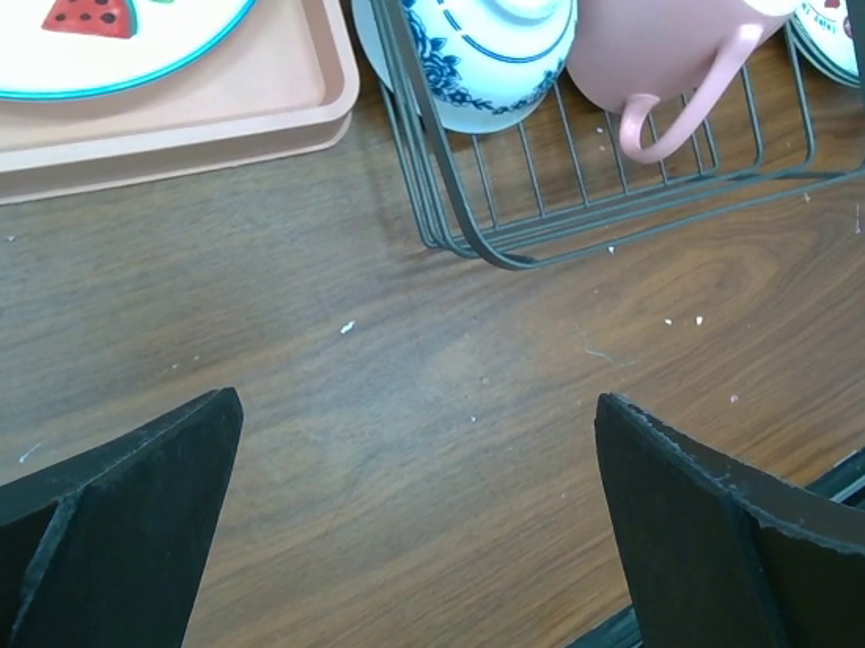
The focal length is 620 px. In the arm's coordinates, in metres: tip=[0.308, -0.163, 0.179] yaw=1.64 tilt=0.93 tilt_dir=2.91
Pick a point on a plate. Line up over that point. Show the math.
Plate: at (58, 8)
Going straight down, the gripper lands at: (297, 359)
Gap right in the image ≈ -0.100 m
Gap up in the image ≈ 0.141 m
Image right, in the arm's axes = (cos(yaw), sin(yaw)) = (cos(1.64), sin(1.64)) = (-0.069, 0.998)
Image up, in the arm's axes = (-sin(yaw), cos(yaw)) = (-0.998, -0.069)
Move = gap right × image right + gap up × image up = -0.100 × (-0.069, 0.998) + 0.141 × (-0.998, -0.069) = (-0.134, -0.110) m
Target = tip + move = (0.308, -0.163) + (-0.134, -0.110) = (0.174, -0.273) m
Distance to move = √((-0.134)² + (-0.110)²) = 0.173 m
Lined up before moving (within 0.02 m)? 0.173 ≥ 0.02, so no
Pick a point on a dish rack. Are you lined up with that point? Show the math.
Dish rack: at (535, 194)
Going straight down, the gripper lands at: (297, 359)
Gap right in the image ≈ 0.130 m
Gap up in the image ≈ 0.092 m
Image right, in the arm's axes = (cos(yaw), sin(yaw)) = (cos(1.64), sin(1.64)) = (-0.069, 0.998)
Image up, in the arm's axes = (-sin(yaw), cos(yaw)) = (-0.998, -0.069)
Move = gap right × image right + gap up × image up = 0.130 × (-0.069, 0.998) + 0.092 × (-0.998, -0.069) = (-0.101, 0.123) m
Target = tip + move = (0.308, -0.163) + (-0.101, 0.123) = (0.207, -0.040) m
Distance to move = √((-0.101)² + 0.123²) = 0.159 m
Lined up (within 0.02 m)? 0.159 ≥ 0.02, so no
